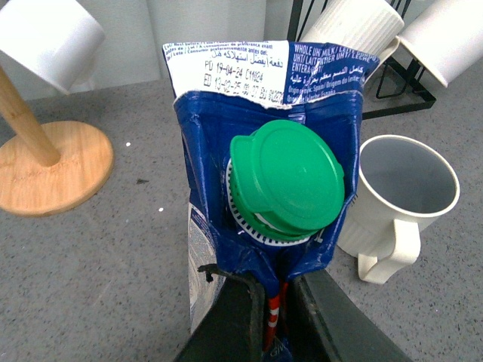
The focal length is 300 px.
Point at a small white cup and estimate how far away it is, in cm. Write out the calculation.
Position in the image: (408, 188)
Endpoints: (382, 283), (417, 141)
Apparent size = sqrt((417 - 382)^2 + (283 - 141)^2) = 146 px
True size ≈ 12.5 cm
Depth = focal length * true size / apparent size = 300 * 12.5 / 146 = 25.7 cm
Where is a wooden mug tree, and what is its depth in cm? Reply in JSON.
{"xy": [56, 164], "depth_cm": 32.5}
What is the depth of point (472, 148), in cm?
40.0
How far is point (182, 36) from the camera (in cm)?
41.6
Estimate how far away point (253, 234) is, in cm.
7.5
